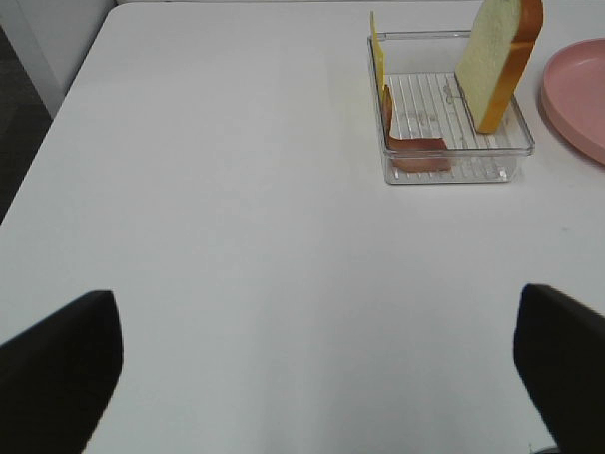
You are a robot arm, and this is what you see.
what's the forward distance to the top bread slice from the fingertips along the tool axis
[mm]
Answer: 372 millimetres
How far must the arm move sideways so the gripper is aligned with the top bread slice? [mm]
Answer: right: 177 millimetres
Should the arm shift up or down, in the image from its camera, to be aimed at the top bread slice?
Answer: up
